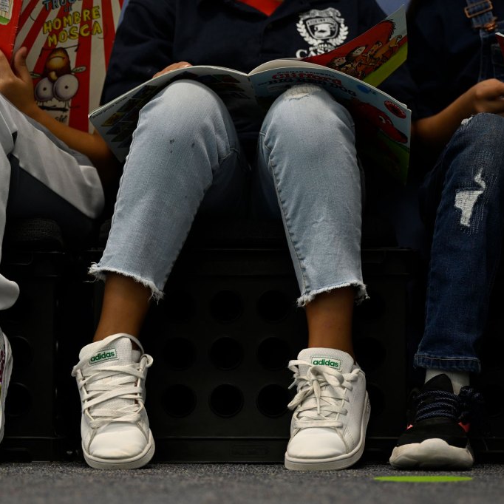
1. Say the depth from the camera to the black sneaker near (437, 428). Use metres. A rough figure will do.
1.2
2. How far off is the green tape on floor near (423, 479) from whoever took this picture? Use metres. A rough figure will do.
1.1
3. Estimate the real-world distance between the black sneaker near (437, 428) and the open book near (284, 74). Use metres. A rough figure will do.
0.4
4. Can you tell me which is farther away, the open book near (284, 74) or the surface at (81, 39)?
surface at (81, 39)
